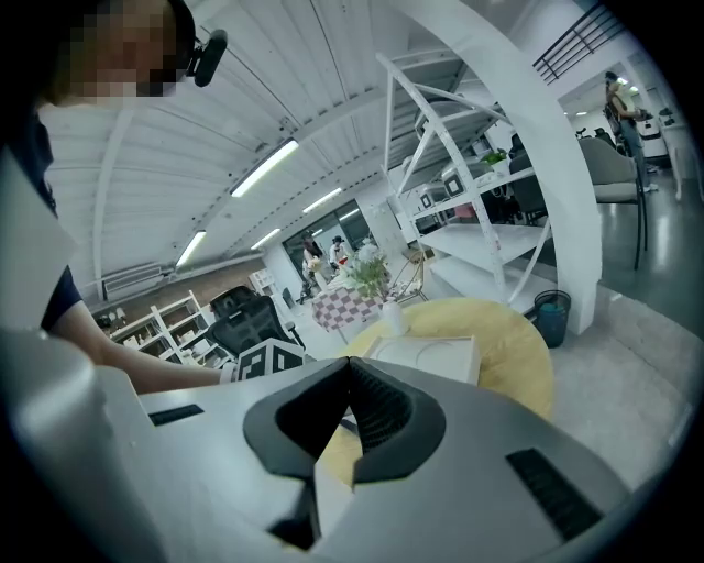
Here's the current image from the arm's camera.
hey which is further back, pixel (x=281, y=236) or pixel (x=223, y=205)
pixel (x=281, y=236)
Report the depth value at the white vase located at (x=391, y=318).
0.50 m
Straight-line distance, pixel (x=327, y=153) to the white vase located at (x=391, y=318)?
3.55 m
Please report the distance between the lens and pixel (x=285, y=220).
4.55 m
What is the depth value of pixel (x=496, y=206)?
1.49 m
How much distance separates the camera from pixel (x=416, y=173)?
1.50 m
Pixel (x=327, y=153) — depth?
2.85 m
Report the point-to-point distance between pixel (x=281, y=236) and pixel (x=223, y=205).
2.28 m
